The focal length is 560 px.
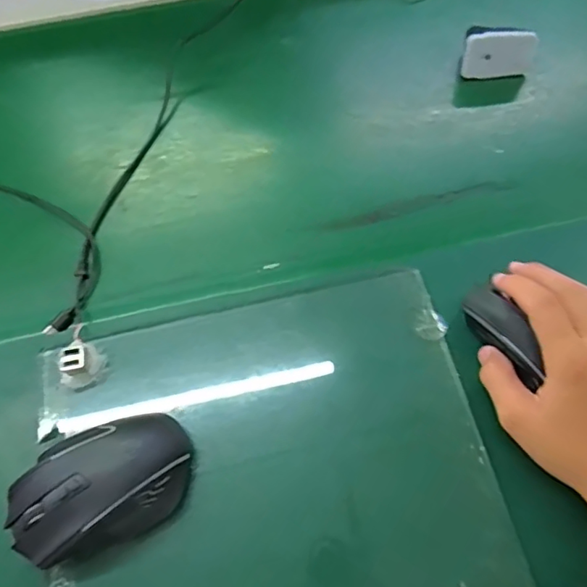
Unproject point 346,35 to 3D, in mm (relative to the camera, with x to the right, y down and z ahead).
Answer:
(57, -282, 610)

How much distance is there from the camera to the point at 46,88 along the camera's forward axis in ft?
1.95

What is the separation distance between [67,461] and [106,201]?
9.72 inches

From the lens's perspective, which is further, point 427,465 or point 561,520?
point 427,465

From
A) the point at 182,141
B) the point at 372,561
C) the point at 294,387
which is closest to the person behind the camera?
the point at 372,561

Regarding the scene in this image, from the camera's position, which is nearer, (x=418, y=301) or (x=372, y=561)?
(x=372, y=561)

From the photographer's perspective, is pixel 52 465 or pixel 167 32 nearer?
pixel 52 465

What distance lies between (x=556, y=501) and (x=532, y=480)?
0.059ft

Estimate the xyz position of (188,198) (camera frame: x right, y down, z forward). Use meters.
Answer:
(-0.097, -0.087, 0.515)

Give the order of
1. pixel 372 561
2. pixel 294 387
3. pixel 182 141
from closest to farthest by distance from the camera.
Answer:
pixel 372 561, pixel 294 387, pixel 182 141

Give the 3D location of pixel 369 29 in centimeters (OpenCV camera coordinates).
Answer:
(8.3, -29.0, 61.3)

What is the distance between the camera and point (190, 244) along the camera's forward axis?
19.30 inches

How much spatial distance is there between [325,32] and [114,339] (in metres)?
0.40

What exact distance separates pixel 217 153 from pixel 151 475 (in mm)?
316

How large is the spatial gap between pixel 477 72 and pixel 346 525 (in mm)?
437

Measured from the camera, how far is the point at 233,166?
0.55m

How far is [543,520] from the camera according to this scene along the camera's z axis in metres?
0.36

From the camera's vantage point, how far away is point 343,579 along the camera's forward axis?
14.69 inches

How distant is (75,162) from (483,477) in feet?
1.49

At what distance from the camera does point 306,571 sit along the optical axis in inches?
14.93

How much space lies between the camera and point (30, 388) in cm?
42.1

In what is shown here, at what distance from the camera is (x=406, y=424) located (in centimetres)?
40.3

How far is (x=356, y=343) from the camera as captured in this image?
16.87 inches
